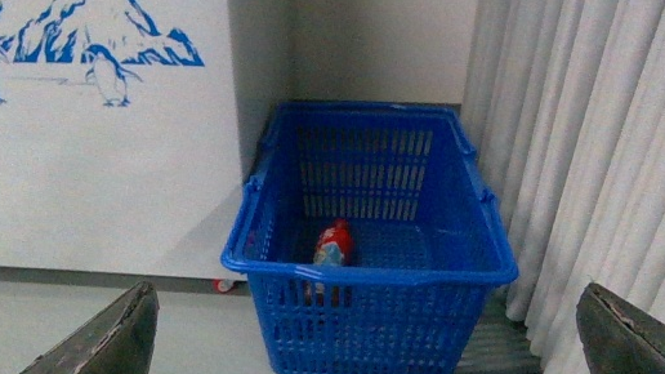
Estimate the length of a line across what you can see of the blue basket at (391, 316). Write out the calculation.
Real size ≈ 33.3 cm
Edge pixels: (231, 235), (510, 250)
Size in pixels = √((510 - 231)² + (250 - 235)²) = 279 px
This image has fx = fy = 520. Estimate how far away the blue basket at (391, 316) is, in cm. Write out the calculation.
Depth = focal length × real size / size in pixels = 520 × 33.3 / 279 = 62.1 cm
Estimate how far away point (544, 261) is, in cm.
72.1
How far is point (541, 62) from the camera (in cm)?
71.3
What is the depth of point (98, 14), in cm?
61.9
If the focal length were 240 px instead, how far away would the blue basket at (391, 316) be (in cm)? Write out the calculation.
Depth = focal length × real size / size in pixels = 240 × 33.3 / 279 = 28.6 cm
